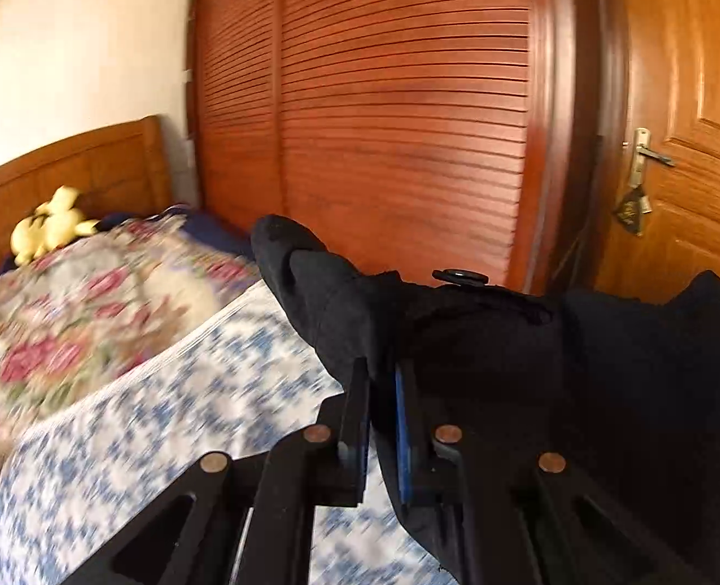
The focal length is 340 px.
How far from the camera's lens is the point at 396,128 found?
584mm

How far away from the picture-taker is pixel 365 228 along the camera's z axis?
2.451 ft

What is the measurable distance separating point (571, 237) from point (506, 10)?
510mm

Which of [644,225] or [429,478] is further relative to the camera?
[644,225]

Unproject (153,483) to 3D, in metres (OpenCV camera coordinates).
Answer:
(-0.304, 0.276, 0.358)

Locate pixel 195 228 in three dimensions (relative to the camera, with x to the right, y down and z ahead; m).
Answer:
(-0.642, -0.240, 1.173)

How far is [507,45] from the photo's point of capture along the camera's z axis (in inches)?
14.59

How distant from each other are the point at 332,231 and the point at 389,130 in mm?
309

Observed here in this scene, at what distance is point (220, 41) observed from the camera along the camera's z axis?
0.936m

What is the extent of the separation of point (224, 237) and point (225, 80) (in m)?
0.598

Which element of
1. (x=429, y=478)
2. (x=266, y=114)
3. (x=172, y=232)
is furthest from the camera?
(x=172, y=232)

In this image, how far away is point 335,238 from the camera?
2.735 feet

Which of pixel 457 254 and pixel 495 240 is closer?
pixel 495 240

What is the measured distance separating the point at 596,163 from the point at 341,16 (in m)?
0.771

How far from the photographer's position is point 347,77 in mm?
608

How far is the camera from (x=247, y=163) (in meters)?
1.042

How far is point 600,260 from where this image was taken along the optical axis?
0.833m

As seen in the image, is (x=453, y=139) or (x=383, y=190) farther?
(x=383, y=190)

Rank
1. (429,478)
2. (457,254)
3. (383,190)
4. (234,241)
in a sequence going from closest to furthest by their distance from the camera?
(429,478), (457,254), (383,190), (234,241)

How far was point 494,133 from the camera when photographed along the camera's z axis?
0.458 meters

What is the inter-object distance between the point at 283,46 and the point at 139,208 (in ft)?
3.877

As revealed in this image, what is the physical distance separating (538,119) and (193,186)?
1.842 meters

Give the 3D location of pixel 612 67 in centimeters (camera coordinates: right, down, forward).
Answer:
(68.9, -62.3, 56.6)
